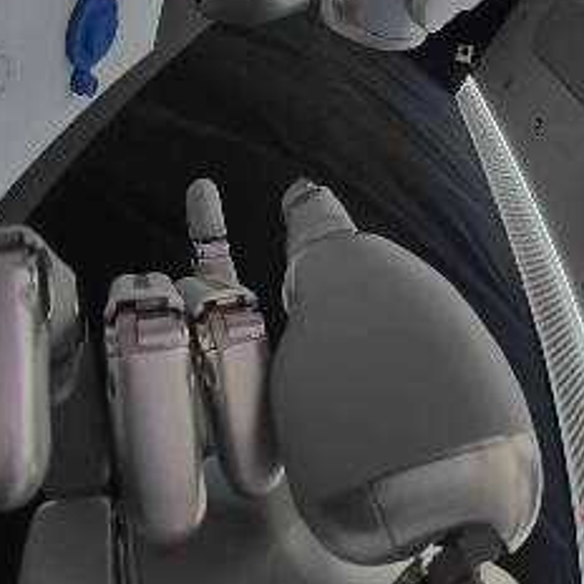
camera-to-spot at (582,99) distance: 1.44 metres
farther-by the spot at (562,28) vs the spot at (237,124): 0.66 metres
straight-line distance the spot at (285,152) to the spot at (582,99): 1.89 metres
